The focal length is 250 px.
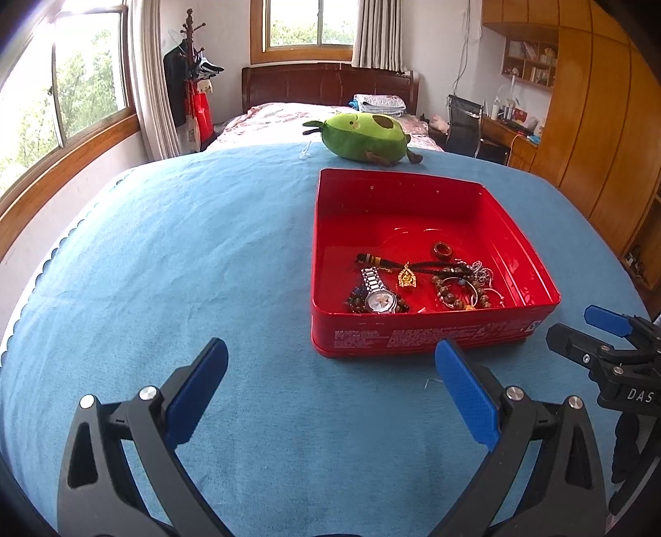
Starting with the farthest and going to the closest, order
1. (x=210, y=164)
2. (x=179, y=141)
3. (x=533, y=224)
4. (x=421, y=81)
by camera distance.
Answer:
(x=421, y=81), (x=179, y=141), (x=210, y=164), (x=533, y=224)

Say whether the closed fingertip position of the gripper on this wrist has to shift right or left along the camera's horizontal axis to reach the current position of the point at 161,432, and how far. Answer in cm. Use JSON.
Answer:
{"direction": "left", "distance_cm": 4.8}

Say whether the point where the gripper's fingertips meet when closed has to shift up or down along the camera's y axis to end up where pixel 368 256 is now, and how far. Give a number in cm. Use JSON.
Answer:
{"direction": "up", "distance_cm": 5.2}

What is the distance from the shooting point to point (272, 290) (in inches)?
10.39

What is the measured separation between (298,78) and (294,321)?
2.654m

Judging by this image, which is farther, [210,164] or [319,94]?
[319,94]

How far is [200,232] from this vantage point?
13.01 inches

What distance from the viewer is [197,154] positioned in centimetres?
57.8

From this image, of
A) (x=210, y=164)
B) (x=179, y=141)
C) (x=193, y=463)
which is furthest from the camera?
(x=179, y=141)

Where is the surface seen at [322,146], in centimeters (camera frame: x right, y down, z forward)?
(-2.5, -30.5, 56.2)

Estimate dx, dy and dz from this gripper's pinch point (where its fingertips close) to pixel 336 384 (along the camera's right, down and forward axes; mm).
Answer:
(4, 59, 68)

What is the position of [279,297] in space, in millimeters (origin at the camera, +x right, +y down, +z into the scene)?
(-55, 26, 259)

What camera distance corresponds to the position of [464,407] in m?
0.075

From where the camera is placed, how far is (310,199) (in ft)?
1.279

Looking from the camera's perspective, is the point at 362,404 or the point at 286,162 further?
the point at 286,162

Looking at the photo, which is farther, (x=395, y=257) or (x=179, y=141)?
(x=179, y=141)

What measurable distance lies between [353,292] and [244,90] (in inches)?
106.72

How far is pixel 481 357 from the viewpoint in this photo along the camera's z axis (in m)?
0.213

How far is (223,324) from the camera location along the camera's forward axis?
0.760ft

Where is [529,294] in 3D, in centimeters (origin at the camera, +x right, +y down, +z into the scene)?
(23.3, 2.7, 23.6)

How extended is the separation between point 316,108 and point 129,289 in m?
2.298

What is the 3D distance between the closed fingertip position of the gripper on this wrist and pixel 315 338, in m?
0.080

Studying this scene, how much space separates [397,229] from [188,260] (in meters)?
0.286

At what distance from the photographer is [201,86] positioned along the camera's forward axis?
1531mm

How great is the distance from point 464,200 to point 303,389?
13.65 inches

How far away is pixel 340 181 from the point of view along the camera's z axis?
1.088ft

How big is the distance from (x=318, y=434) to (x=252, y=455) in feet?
0.181
